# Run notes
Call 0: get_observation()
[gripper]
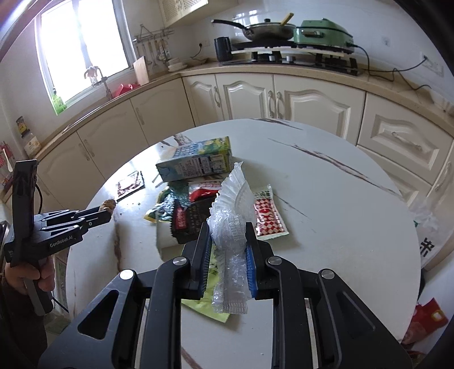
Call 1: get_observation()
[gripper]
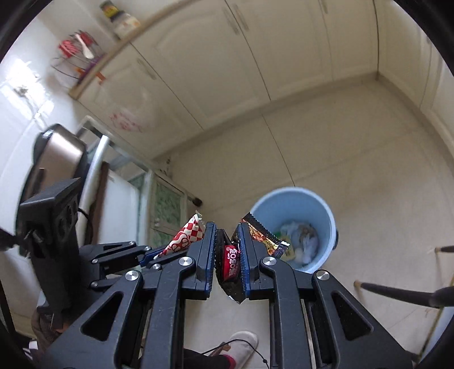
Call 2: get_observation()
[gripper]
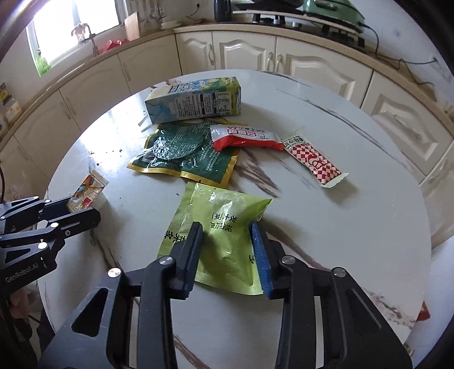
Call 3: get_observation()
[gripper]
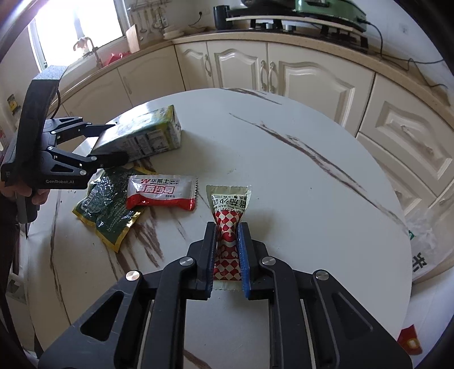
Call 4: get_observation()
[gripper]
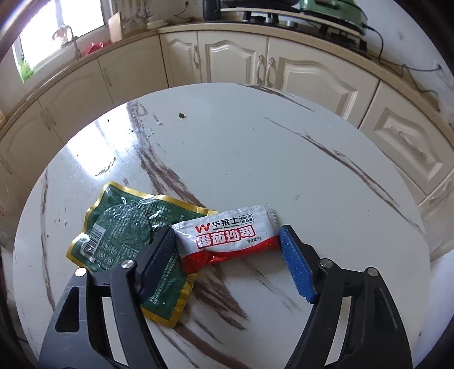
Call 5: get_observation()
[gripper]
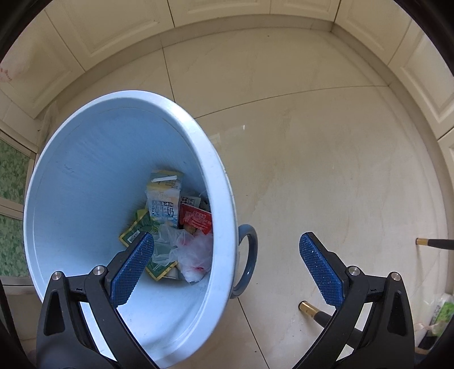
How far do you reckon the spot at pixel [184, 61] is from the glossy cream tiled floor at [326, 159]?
approx 55.9 cm
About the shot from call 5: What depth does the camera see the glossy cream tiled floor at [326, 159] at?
I'd say 38.8 cm.
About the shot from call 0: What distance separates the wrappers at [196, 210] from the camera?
About 20.1 cm from the camera.
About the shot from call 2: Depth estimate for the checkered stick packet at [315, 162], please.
The camera is 16.2 cm from the checkered stick packet at [315, 162].
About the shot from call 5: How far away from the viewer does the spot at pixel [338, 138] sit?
That's 40.6 cm.
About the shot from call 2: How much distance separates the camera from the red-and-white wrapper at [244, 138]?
The camera is 18.0 cm from the red-and-white wrapper at [244, 138].
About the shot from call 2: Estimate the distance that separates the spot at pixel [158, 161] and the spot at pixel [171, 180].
It's about 2.8 cm.
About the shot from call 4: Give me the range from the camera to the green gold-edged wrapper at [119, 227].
Approximately 12.2 cm.
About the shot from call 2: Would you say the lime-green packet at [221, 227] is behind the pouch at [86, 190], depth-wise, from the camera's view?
No.
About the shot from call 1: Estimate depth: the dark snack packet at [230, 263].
Roughly 9.9 cm from the viewpoint.
